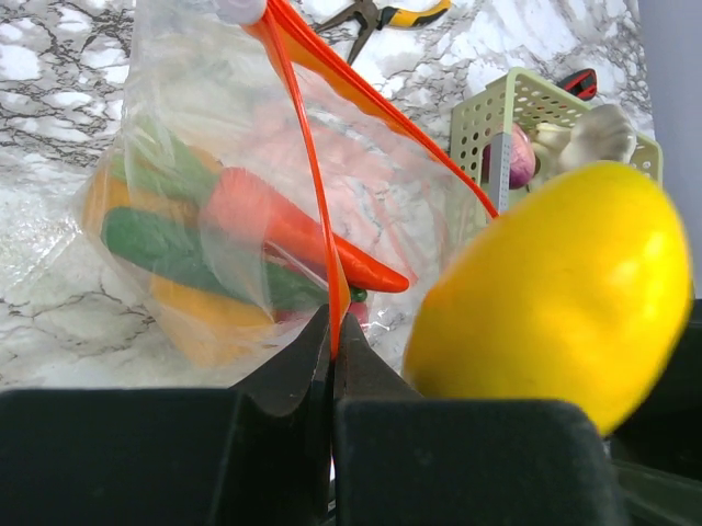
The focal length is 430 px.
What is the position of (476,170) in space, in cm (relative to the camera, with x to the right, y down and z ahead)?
(11.5, -9.2, 40.3)

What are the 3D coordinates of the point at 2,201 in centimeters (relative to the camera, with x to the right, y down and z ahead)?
(-21.2, -4.1, 25.6)

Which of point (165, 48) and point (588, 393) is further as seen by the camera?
point (165, 48)

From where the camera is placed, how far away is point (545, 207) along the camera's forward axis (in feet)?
0.324

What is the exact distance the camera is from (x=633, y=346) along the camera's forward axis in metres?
0.088

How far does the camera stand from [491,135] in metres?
0.388

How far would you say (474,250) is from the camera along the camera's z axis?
0.111 metres

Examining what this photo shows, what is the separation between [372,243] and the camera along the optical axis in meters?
0.397

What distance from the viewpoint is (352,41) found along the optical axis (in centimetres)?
38.6

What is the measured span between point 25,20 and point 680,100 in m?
0.832

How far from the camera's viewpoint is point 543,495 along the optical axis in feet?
0.097

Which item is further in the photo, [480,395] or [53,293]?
[53,293]

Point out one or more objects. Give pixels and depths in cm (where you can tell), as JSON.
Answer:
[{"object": "orange zipper", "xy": [313, 164]}, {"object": "mango", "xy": [559, 289], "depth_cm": 9.2}]

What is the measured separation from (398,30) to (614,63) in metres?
0.405

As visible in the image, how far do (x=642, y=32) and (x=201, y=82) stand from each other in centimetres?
71.0

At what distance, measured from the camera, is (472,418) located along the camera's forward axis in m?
0.033

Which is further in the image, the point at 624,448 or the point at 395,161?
the point at 395,161

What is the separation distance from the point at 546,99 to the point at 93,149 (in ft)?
1.311
